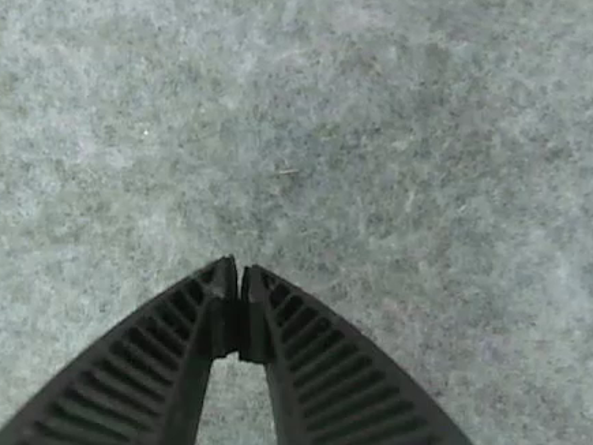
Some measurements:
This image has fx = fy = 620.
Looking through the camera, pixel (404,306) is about 0.159 meters away.
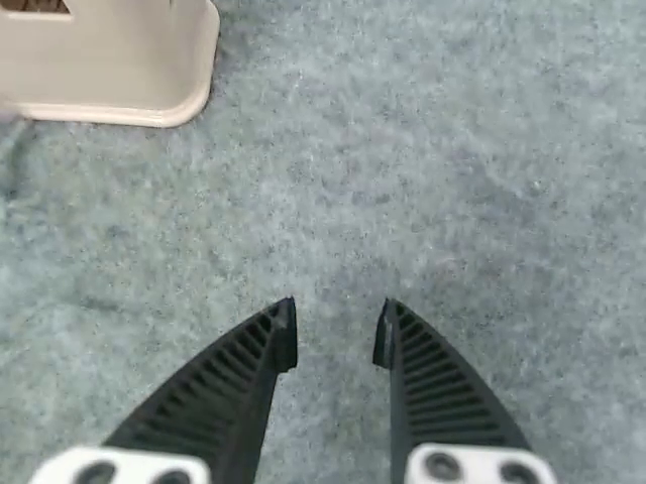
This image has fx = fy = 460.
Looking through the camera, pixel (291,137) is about 0.198 meters away.
